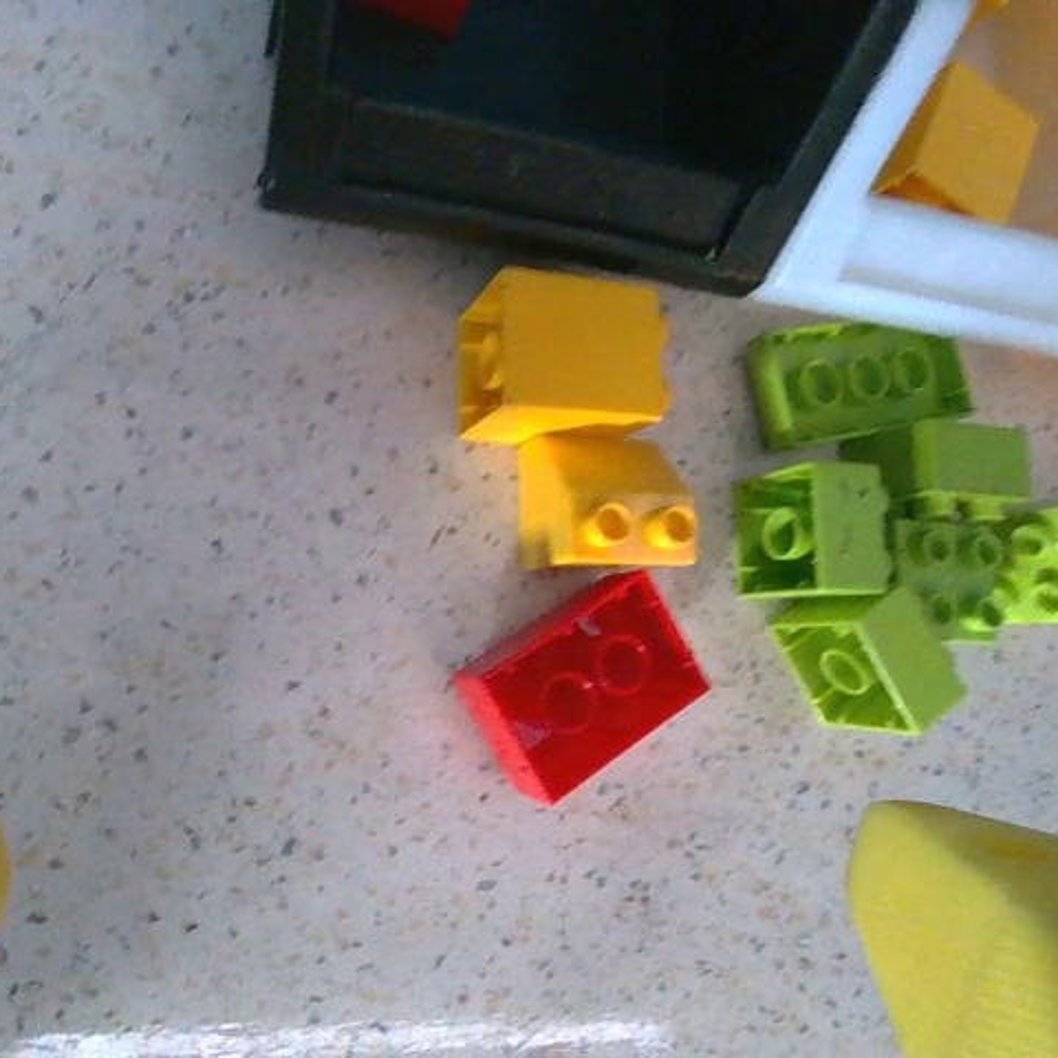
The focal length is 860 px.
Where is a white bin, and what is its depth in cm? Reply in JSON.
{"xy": [1032, 285], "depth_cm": 21.7}
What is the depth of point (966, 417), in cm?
25.6
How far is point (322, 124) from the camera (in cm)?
16.7
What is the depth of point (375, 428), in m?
0.207
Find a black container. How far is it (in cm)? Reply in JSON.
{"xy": [724, 122], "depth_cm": 20.9}
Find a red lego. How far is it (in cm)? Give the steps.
Position in the image: (585, 682)
Edges: (492, 745), (676, 628)
Size in pixels = sqrt((676 - 492)^2 + (745 - 628)^2) = 218 px
Physical size: about 5.0 cm
Depth = focal length * physical size / size in pixels = 860 * 5.0 / 218 = 19.7 cm
